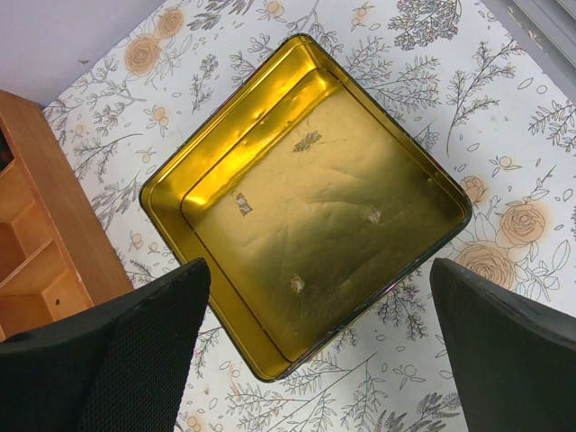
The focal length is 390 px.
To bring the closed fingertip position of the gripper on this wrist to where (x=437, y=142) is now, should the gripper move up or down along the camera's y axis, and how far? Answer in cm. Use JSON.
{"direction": "up", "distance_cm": 7.3}

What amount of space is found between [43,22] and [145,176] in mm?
158

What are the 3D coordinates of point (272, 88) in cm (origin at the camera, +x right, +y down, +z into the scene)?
(-1.1, -9.6, 29.5)

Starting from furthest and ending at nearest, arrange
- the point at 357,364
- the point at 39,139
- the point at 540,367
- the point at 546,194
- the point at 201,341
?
the point at 39,139
the point at 201,341
the point at 357,364
the point at 546,194
the point at 540,367

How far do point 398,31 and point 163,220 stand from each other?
8.95 inches

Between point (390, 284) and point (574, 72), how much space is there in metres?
0.21

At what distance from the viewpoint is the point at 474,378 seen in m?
0.10

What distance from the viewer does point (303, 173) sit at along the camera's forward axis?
30.2 cm

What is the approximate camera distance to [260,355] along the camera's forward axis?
26.0 centimetres

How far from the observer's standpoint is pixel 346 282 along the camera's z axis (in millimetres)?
279

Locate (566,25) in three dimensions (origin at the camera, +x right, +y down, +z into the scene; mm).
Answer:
(207, -142, 270)

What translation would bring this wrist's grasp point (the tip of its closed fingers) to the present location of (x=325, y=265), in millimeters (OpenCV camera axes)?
(15, 17, 138)

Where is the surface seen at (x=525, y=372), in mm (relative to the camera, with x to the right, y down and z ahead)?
(50, 33, 77)

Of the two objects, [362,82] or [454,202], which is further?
[362,82]

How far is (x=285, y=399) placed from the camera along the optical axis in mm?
290

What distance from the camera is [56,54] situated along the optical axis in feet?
1.27

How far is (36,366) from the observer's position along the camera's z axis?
64mm

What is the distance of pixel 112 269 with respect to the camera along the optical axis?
347 mm

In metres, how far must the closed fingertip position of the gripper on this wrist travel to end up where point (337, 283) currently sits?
0.14

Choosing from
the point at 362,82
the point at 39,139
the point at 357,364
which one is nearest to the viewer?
the point at 357,364

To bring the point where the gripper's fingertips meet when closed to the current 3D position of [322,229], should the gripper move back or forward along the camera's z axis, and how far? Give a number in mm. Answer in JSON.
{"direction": "forward", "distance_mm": 143}

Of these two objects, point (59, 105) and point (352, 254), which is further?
point (59, 105)

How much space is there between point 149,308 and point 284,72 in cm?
23.1

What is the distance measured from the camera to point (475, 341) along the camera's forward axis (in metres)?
0.10

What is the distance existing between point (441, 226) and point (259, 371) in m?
0.15

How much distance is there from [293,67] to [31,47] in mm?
252
